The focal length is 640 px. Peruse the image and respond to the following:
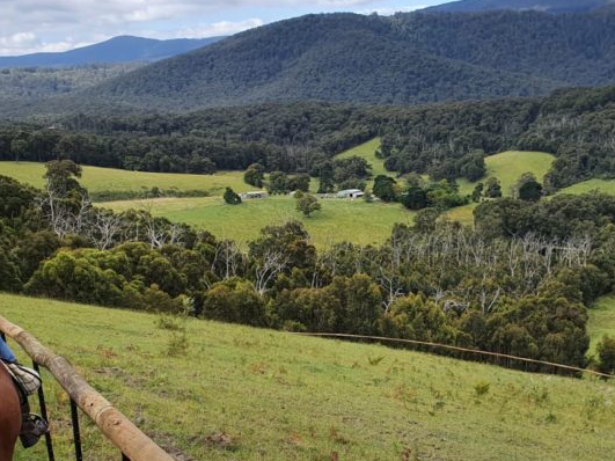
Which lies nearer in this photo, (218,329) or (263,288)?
(218,329)

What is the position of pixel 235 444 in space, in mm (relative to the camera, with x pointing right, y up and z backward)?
(-1105, -3298, -9639)

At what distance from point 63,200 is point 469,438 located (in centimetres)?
5335

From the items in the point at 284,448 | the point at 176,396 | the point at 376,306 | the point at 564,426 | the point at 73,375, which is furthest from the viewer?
the point at 376,306

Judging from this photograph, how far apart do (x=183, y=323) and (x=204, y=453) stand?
15.6 m

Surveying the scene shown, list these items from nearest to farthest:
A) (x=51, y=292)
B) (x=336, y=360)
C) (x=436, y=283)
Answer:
(x=336, y=360) < (x=51, y=292) < (x=436, y=283)

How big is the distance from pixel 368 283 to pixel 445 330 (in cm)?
680

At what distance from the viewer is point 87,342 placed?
17.4m

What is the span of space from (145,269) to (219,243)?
2025 cm

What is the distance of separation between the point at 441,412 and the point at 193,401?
24.0 feet

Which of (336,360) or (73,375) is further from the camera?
(336,360)

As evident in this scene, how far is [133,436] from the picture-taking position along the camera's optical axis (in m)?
4.18

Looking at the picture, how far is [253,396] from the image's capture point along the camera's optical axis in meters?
13.8

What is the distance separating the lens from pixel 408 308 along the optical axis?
48.8 metres

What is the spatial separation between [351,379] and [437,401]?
2.68 meters

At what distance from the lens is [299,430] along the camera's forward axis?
11363 mm

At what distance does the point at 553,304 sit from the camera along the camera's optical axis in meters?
60.0

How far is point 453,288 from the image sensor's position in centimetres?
7065

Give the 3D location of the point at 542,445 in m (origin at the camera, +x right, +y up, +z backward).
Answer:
(5.48, -5.03, -14.80)

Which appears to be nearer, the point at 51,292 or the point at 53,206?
the point at 51,292

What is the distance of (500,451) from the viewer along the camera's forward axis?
13505 millimetres

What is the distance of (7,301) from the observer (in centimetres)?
2330

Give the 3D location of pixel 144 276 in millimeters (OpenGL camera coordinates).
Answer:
(-10252, -2937, -39980)
